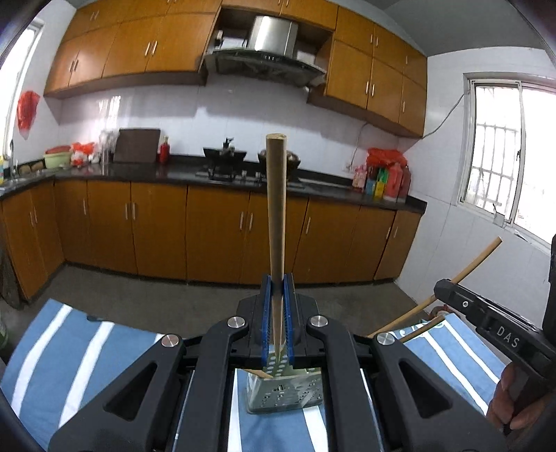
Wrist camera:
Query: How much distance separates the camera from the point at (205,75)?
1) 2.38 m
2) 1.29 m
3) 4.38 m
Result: 2) 1.29 m
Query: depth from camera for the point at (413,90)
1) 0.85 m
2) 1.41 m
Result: 2) 1.41 m
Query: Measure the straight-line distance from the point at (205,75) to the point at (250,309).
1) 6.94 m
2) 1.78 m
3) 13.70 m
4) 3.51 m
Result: 2) 1.78 m
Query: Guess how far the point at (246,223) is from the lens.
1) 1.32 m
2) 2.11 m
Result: 1) 1.32 m
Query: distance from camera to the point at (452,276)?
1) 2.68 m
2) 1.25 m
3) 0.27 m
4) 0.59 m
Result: 2) 1.25 m
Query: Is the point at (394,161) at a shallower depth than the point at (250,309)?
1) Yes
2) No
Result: 2) No
